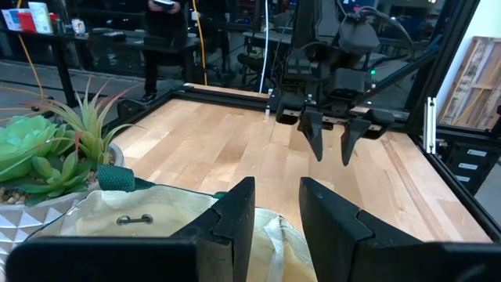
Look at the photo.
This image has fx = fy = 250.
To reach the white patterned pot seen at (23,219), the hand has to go left.
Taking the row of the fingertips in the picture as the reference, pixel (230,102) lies above it.
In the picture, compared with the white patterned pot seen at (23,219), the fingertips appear higher.
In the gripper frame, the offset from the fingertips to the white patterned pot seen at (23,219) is 0.202 m to the left, 0.076 m down and 0.078 m forward.
